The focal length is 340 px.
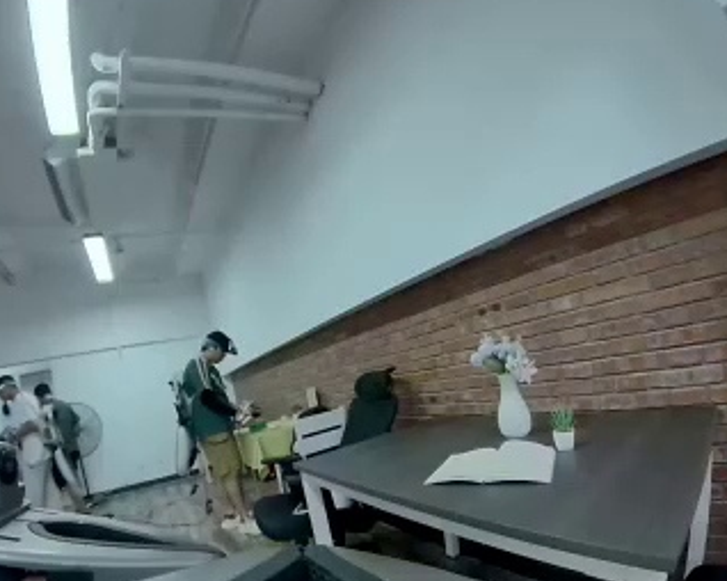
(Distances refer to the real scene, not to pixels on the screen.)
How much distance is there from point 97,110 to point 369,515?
256.1cm

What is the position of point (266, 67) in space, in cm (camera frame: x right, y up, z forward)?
(-60.3, 154.9, 221.5)

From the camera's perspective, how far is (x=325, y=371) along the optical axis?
251.8 centimetres

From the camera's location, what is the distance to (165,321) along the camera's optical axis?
4333 mm

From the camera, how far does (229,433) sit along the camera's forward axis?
2.29 meters

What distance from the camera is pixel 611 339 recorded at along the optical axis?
1047 mm

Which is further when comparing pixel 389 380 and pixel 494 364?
pixel 389 380

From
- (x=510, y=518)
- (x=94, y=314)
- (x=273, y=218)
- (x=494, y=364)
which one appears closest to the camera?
(x=510, y=518)

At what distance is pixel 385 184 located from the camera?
1733 millimetres

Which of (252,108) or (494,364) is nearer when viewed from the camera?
(494,364)

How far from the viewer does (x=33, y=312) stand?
342.4 centimetres

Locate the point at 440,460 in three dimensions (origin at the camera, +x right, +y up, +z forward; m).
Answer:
(0.234, -0.478, 0.911)

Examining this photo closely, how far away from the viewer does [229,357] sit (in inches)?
162.04

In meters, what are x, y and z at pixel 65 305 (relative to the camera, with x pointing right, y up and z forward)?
(-3.964, 0.013, 3.681)

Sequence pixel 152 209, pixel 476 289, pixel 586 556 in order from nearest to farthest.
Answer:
1. pixel 586 556
2. pixel 476 289
3. pixel 152 209

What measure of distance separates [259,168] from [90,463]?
4.04m

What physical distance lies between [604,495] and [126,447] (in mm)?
4806

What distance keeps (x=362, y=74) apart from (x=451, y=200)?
3.077ft

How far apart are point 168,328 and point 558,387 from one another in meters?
4.65

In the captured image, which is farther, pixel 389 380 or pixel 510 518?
pixel 389 380

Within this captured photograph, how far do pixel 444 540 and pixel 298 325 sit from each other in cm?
174.8

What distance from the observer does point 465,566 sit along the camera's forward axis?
131.8 centimetres

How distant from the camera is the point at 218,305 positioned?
14.134 ft
